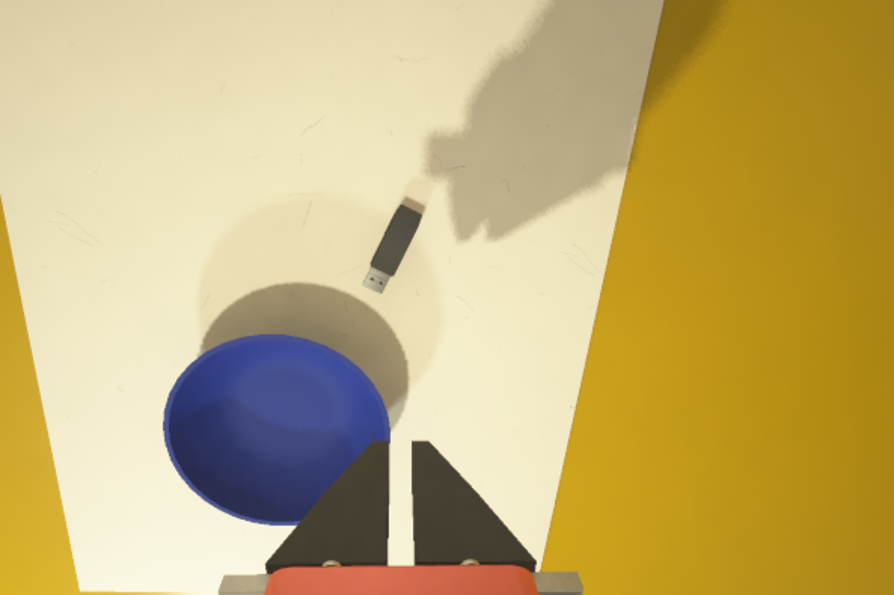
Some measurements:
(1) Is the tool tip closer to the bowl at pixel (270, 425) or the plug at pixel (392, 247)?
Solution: plug
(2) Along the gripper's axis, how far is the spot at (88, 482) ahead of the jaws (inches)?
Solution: 4.2
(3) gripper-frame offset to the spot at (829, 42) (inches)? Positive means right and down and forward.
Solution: [8.5, -5.9, 5.2]
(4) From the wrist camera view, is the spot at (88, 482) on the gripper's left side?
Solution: yes
